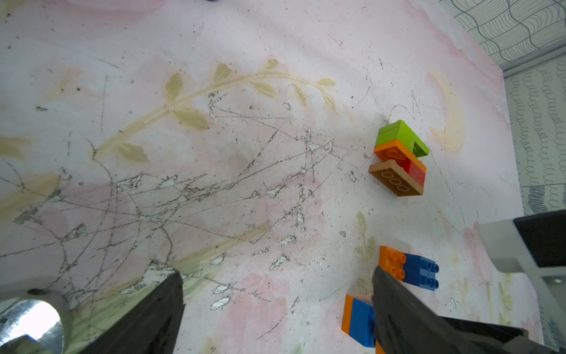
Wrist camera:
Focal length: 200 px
depth from camera for the surface at (485,89) Answer: 49.4 cm
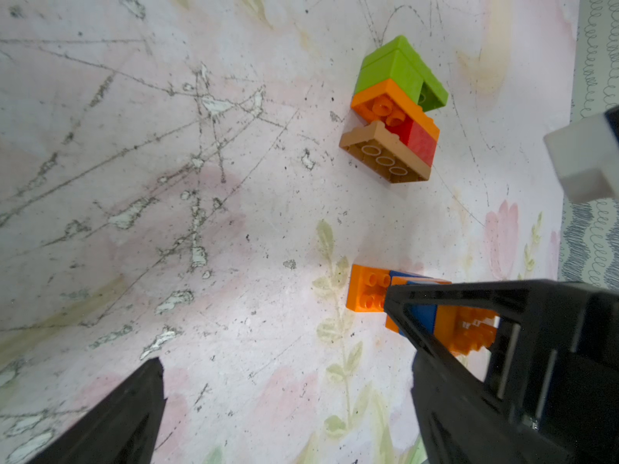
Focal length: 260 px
depth from camera for the surface at (358,234) Answer: 20.4 cm
